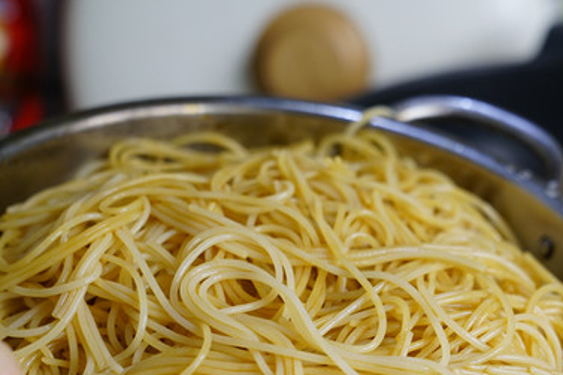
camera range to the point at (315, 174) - 23.3 inches
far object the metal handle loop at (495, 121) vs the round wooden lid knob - The round wooden lid knob
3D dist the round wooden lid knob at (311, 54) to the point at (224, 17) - 2.3 inches
